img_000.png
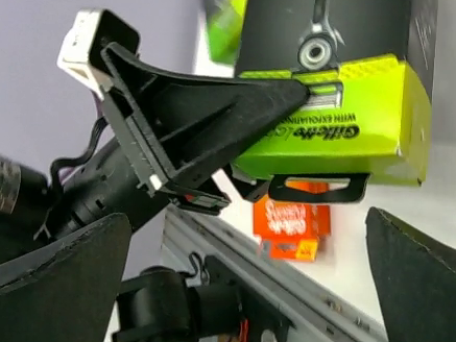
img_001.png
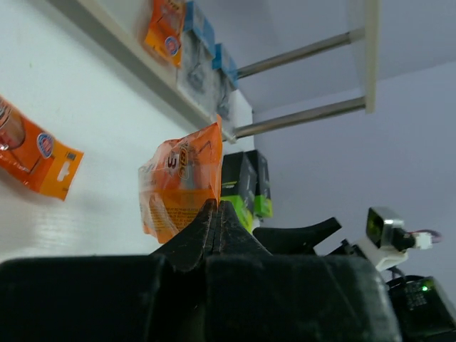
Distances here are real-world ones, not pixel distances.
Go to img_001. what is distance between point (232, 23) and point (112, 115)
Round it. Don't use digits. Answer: Forty-six centimetres.
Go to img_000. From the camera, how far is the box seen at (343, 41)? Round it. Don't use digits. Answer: Twenty centimetres.
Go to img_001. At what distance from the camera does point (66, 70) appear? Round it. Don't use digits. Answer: Thirty-two centimetres.
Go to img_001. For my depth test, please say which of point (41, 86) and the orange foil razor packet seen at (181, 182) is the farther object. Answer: Point (41, 86).
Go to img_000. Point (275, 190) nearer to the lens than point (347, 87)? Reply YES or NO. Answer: NO.
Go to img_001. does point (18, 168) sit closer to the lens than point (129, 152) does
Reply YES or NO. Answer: YES.
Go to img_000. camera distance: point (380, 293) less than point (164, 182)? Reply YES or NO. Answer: YES.
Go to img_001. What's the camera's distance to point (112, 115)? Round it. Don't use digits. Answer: Thirty-eight centimetres.
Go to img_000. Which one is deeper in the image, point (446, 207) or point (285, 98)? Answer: Point (446, 207).
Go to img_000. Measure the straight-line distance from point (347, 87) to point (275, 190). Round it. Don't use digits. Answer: Eight centimetres.
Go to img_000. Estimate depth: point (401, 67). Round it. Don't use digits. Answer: Eighteen centimetres.
